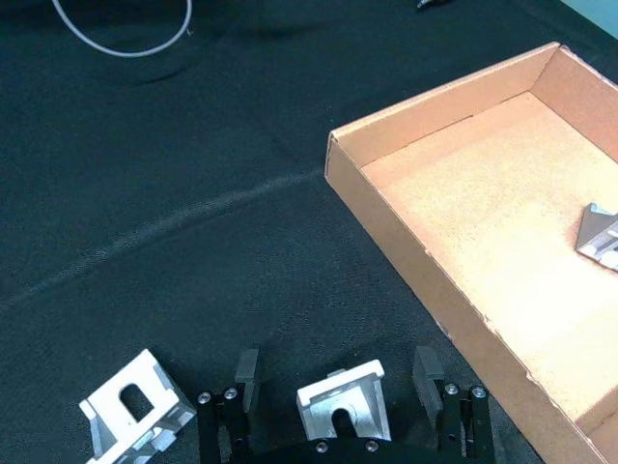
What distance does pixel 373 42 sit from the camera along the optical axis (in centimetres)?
32.9

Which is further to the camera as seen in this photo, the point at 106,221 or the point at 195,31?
the point at 195,31

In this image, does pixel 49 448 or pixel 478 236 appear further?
pixel 478 236

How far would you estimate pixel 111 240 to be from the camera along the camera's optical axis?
0.705 ft

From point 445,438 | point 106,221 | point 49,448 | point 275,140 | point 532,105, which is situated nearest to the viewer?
point 445,438

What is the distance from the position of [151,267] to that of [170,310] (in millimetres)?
29

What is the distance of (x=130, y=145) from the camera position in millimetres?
250

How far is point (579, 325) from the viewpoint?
0.207m

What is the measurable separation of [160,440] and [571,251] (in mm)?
247

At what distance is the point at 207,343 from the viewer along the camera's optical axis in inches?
7.49

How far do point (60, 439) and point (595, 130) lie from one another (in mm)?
377

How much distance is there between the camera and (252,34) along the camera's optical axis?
32.0 cm

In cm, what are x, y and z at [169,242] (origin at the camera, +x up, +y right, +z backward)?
(-0.5, -7.9, -21.7)

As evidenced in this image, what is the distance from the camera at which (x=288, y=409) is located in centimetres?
17.8

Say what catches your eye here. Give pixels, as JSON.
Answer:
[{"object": "brown cardboard box", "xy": [386, 193]}]

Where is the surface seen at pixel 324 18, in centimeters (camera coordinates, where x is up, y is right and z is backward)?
(19.3, 1.5, -34.1)

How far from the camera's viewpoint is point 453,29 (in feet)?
1.142

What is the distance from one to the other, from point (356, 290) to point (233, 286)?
6.8 cm
